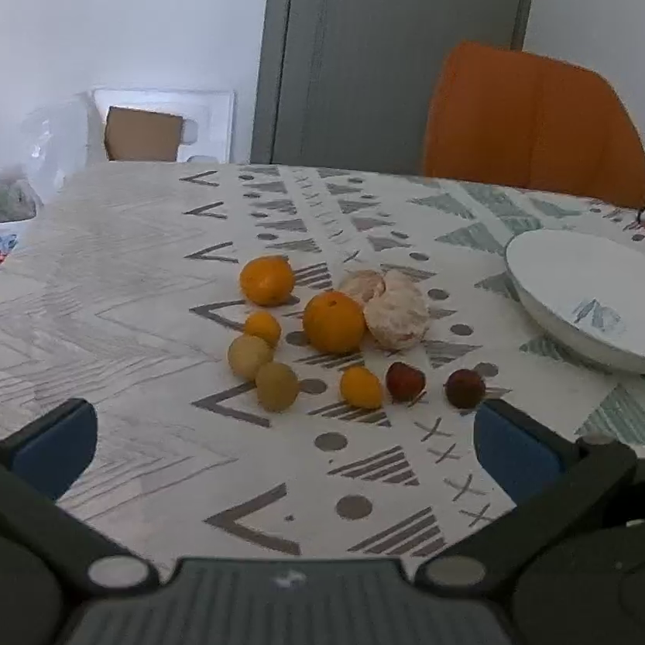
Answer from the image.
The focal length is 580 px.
1. I'd like to know the distance between the yellow fruit at <262, 324> and the white plate at <602, 296>. A rough figure will do.
About 32 centimeters apart.
2. Jaw opening for the small orange at <334, 324>? A rough figure will do.
The small orange at <334, 324>: about 4 centimeters.
3. Give the depth of the yellow fruit at <262, 324> relative to the camera. A rough figure will do.
It's about 37 centimeters away.
4. From where this photo was taken, how far away is the white plate at <602, 296>? A rough figure will do.
Around 47 centimeters.
